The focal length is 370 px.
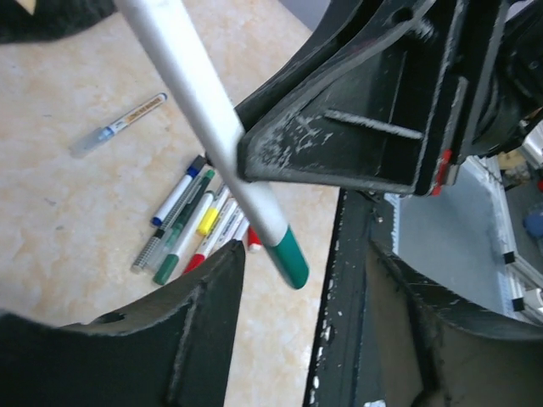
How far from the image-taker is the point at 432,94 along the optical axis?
5.36 inches

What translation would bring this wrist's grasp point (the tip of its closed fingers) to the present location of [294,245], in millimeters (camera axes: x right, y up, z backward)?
(-4, 3, 9)

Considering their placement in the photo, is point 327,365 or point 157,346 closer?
point 157,346

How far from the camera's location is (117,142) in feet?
1.308

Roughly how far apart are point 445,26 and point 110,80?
390 millimetres

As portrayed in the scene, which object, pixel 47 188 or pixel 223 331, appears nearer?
pixel 223 331

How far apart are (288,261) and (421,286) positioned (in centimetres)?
5.6

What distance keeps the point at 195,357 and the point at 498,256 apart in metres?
0.944

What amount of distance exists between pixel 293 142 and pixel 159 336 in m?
0.071

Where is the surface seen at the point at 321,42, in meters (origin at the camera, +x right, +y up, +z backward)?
(0.019, 0.061, -0.139)

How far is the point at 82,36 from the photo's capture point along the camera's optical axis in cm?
42.9

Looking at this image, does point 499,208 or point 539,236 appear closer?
point 499,208

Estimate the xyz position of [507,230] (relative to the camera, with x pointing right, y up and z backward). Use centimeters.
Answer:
(64.3, -7.3, -94.0)

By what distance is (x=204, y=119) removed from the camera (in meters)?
0.096

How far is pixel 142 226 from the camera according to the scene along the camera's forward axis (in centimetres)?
37.6

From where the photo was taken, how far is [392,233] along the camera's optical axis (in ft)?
2.014

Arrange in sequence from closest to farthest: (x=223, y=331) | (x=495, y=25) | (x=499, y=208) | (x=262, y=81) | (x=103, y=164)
(x=223, y=331) → (x=495, y=25) → (x=103, y=164) → (x=262, y=81) → (x=499, y=208)

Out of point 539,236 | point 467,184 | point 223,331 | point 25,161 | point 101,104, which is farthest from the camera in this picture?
point 539,236

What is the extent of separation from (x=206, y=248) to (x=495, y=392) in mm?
359

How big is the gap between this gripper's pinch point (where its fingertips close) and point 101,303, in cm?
24.7

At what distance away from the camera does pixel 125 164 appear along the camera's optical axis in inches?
15.50

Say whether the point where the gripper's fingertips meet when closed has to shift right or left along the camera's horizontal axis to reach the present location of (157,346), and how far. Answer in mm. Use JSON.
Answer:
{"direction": "left", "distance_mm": 32}

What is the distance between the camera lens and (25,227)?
0.319m

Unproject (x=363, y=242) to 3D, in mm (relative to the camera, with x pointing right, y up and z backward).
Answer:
(143, -60, -558)

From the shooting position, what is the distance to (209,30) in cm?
56.4

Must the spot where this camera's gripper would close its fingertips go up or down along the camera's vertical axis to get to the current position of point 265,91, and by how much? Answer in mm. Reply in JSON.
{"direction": "up", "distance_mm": 57}

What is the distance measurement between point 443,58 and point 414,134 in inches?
1.18
